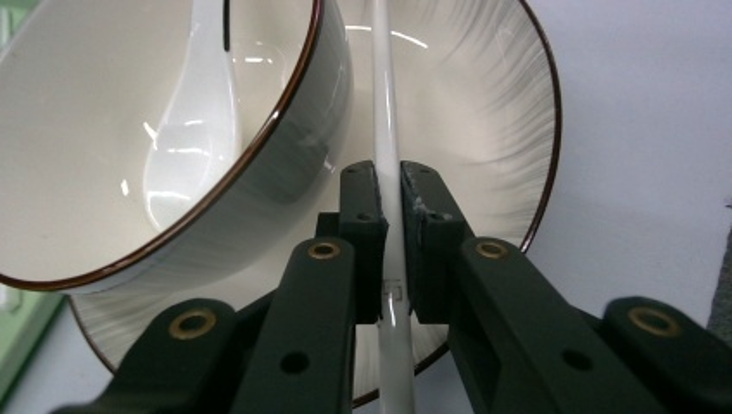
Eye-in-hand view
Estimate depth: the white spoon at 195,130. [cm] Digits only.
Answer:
13.1
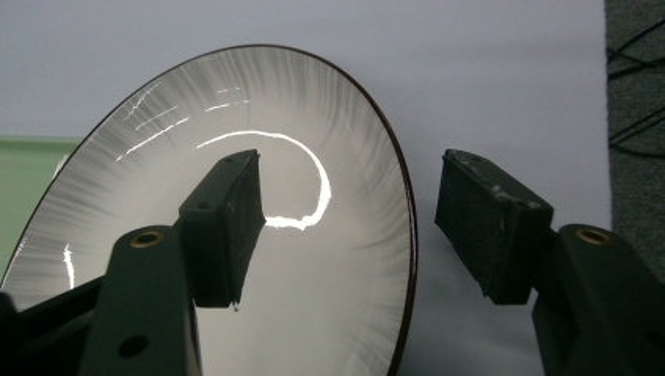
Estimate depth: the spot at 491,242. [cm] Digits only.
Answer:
7.8
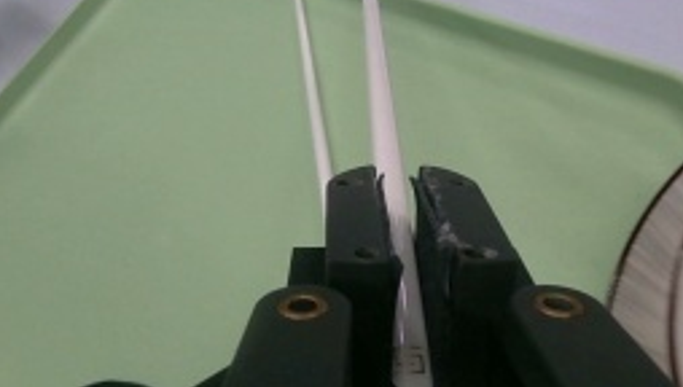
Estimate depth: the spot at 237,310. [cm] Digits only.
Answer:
22.5
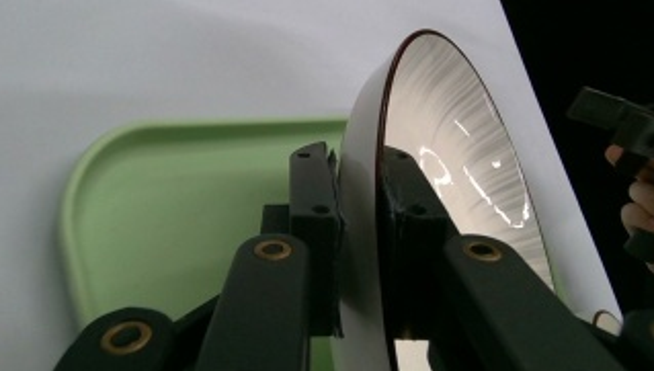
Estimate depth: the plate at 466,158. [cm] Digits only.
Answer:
20.2
